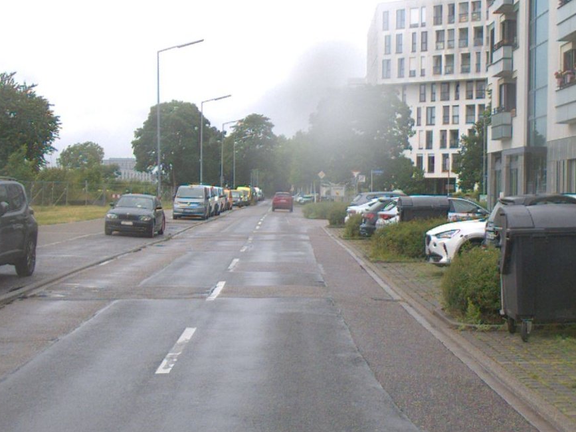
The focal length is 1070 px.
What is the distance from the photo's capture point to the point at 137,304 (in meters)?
16.0

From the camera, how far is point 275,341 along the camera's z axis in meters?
11.9

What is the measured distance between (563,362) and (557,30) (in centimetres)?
3082

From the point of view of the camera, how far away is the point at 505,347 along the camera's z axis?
12.1m

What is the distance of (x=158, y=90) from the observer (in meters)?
54.6

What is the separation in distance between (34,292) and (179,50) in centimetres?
3806

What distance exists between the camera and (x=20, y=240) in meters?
18.9

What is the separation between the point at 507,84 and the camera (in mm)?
49125

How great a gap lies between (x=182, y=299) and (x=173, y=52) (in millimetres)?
39191

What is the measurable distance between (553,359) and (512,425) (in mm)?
3364

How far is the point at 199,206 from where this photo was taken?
6240cm

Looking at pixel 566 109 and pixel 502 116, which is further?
pixel 502 116

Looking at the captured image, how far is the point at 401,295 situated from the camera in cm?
1877

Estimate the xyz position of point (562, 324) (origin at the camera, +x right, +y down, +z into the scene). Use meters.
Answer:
(3.07, 1.15, 11.95)

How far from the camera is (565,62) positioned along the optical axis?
3864 centimetres

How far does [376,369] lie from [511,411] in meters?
1.78

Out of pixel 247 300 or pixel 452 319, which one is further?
pixel 247 300

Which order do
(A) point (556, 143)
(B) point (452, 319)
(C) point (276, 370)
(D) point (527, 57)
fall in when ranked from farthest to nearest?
(D) point (527, 57) > (A) point (556, 143) > (B) point (452, 319) > (C) point (276, 370)

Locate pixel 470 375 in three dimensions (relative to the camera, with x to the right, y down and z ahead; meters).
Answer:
(1.73, 1.45, 10.19)

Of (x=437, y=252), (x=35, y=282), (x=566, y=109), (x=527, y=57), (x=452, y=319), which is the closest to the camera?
(x=452, y=319)

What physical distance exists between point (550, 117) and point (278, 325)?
29.2 meters

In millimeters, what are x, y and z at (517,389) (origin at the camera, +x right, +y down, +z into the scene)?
(2002, 1443, 9324)
